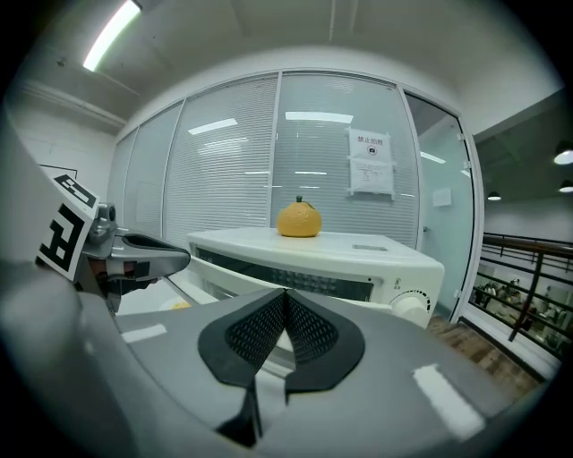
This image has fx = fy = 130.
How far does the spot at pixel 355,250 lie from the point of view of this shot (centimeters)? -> Roughly 16.3 cm
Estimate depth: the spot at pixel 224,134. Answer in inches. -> Roughly 35.4 in
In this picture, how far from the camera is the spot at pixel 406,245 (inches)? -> Roughly 29.9 in
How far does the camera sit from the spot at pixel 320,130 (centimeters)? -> Roughly 80.7 cm
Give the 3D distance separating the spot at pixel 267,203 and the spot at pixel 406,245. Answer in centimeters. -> Roughly 102.3 cm
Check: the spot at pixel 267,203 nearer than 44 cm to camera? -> No
